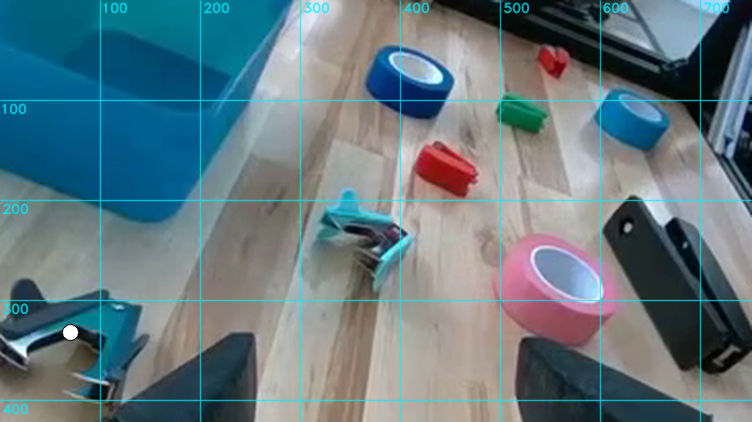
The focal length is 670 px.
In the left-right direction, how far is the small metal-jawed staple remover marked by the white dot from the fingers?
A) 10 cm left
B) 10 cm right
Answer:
A
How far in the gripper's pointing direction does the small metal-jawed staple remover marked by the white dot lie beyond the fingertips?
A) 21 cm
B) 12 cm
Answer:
B
